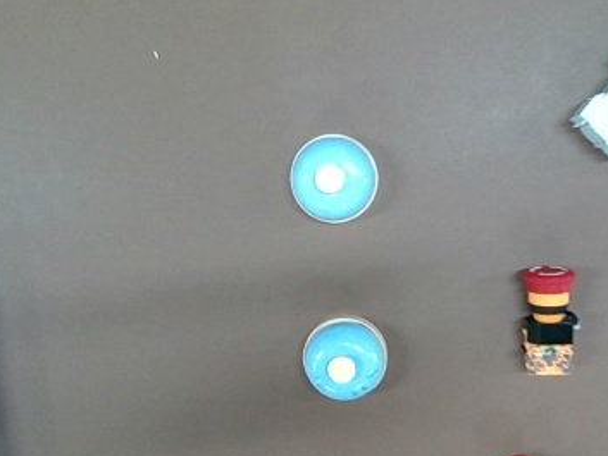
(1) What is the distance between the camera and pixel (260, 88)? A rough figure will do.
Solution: 51 cm.
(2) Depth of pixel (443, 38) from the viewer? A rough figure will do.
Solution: 48 cm.
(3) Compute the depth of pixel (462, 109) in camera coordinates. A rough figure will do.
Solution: 48 cm.
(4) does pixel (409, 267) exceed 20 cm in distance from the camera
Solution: Yes.
